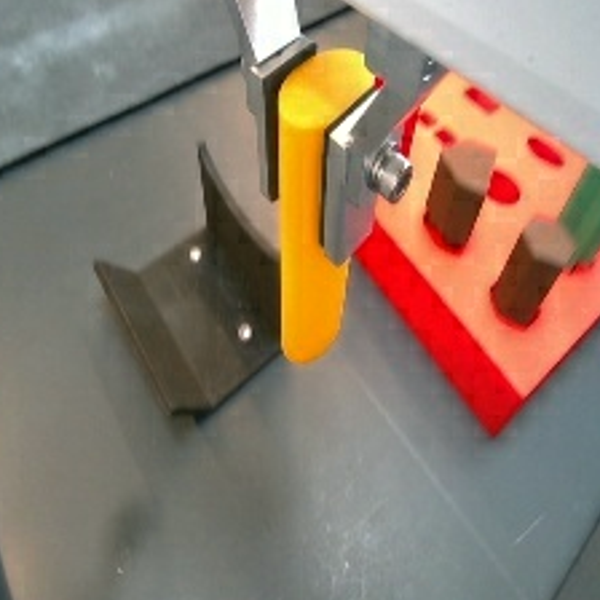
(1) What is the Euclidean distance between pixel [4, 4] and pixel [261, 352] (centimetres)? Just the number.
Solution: 37.5
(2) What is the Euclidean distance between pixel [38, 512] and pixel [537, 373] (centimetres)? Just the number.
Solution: 33.5
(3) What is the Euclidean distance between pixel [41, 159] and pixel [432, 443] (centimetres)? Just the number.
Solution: 42.8
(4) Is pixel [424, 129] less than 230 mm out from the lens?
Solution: no
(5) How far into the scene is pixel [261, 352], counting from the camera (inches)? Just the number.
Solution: 12.8
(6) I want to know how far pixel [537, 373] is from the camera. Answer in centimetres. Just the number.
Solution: 27.9
